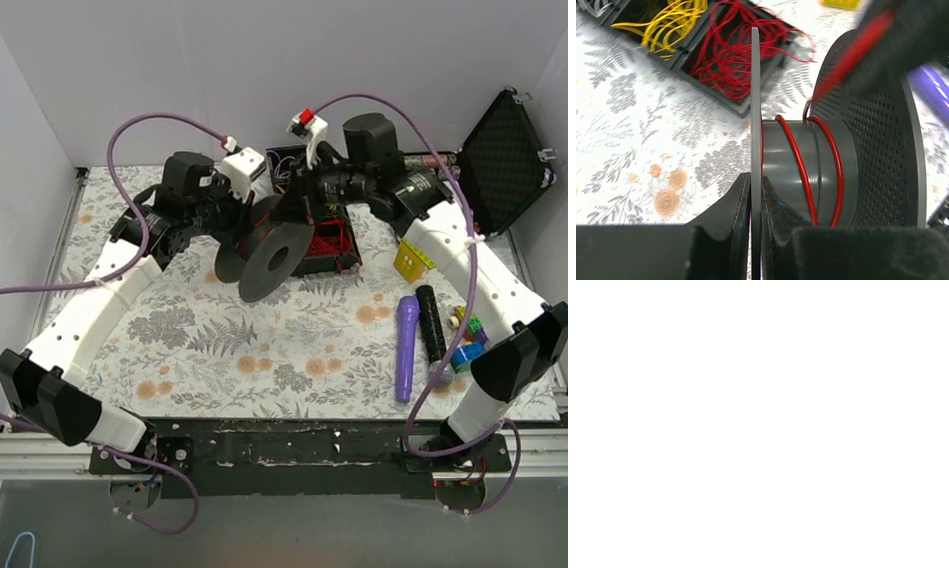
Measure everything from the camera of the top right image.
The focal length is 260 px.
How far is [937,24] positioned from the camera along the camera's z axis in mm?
70

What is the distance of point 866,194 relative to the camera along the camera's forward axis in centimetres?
13.9

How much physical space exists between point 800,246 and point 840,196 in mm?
118

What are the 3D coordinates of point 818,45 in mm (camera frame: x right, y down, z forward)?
(98, -164, 461)

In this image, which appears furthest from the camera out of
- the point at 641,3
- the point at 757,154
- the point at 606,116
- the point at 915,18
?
the point at 606,116

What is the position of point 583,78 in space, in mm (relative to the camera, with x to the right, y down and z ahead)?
(-306, -105, 440)

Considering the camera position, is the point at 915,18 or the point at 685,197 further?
the point at 685,197

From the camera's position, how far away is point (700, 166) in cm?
42.3

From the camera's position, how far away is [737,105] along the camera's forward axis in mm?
360

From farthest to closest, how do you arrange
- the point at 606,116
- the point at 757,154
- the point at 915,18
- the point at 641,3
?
the point at 606,116
the point at 641,3
the point at 757,154
the point at 915,18

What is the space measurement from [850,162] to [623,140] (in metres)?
0.393

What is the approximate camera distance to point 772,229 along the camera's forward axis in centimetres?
7.4

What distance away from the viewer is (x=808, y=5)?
47.2 cm

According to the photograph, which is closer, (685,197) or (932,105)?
(685,197)

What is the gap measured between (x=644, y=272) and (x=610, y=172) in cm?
45.5

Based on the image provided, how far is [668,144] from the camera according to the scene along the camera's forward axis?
1.400 ft

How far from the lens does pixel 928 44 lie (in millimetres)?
76

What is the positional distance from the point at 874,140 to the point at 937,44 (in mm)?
64

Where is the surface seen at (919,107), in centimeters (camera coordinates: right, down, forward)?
(26.8, -5.6, 44.9)

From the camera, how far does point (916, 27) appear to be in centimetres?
7.0

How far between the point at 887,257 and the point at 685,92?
445 mm

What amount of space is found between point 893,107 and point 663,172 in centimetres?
37.7

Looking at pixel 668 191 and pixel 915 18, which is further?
pixel 668 191
